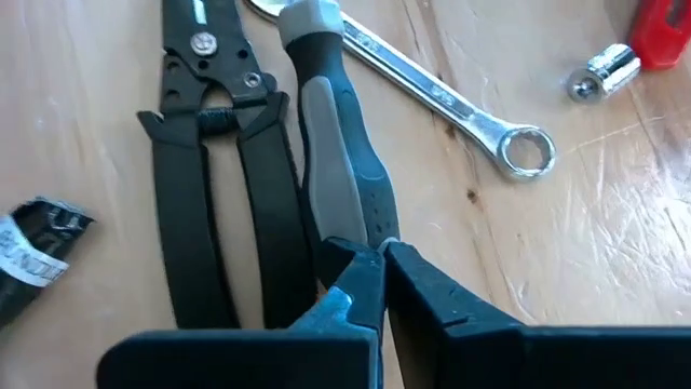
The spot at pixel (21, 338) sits 11 cm from the camera.
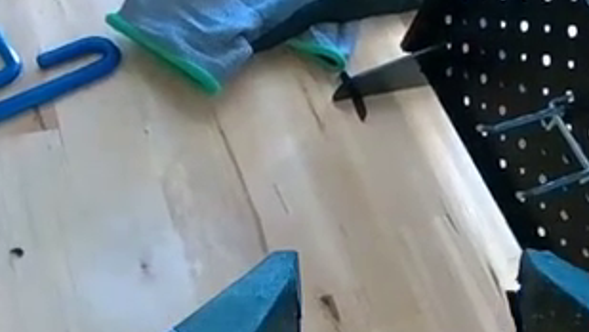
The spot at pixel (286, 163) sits 39 cm from the camera.
